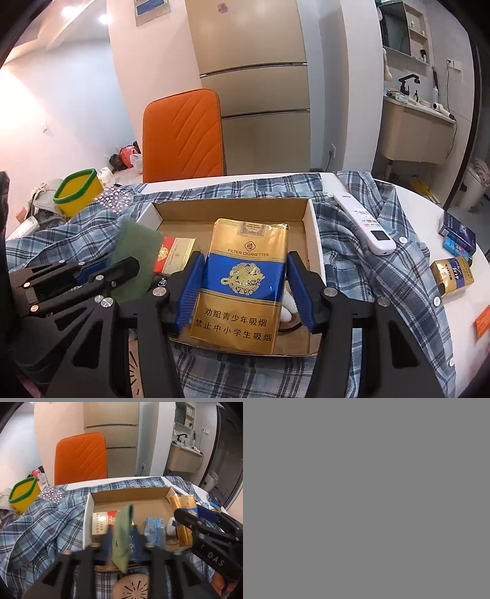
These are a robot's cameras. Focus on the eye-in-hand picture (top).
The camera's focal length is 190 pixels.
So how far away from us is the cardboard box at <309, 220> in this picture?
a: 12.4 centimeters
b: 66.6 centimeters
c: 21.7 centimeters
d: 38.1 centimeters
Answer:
c
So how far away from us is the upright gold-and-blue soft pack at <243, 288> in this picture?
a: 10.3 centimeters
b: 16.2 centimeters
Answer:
a
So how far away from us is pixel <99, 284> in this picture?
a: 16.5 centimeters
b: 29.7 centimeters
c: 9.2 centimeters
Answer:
c
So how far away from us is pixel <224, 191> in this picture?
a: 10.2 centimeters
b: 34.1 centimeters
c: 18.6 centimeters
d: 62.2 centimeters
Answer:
b
